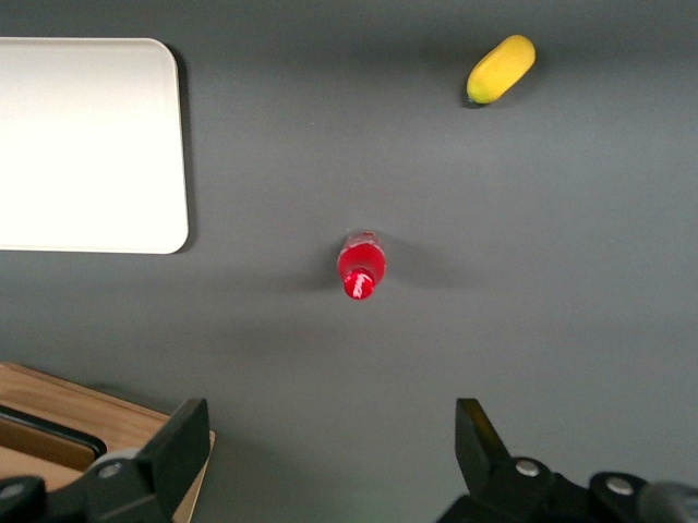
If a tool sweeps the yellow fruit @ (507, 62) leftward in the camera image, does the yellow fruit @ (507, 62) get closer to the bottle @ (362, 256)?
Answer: yes
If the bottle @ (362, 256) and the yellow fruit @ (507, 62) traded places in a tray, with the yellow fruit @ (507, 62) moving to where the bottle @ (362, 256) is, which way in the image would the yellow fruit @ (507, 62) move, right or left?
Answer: left
